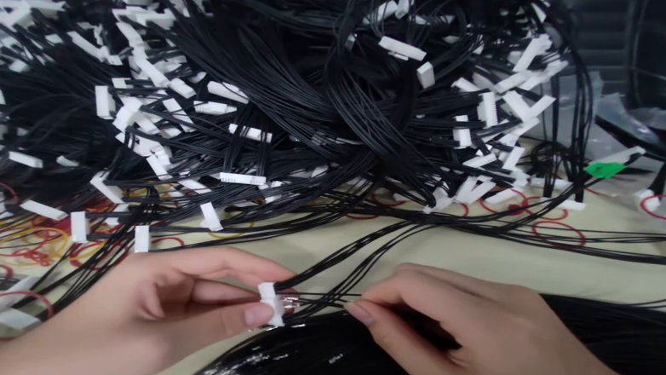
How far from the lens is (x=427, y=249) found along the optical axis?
7.71 inches

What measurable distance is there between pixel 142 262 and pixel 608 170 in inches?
12.98

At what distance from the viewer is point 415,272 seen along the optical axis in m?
0.11

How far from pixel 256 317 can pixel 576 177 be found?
0.29 meters

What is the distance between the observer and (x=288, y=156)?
22.0 centimetres

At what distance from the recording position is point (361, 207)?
219mm

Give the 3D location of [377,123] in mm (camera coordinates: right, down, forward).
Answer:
(29, -56, 203)

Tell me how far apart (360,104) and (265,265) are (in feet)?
0.50

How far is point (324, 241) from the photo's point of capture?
0.20 metres

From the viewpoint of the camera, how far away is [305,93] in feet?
0.74

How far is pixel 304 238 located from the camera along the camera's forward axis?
0.20 m

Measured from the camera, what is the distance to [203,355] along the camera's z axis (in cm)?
11.9

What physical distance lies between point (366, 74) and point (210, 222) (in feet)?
0.67

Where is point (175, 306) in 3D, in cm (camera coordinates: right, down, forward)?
(-8.6, 8.5, 12.6)

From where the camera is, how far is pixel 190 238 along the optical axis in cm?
19.7

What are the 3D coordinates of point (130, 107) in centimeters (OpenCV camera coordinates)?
(-13.8, -7.1, 19.2)
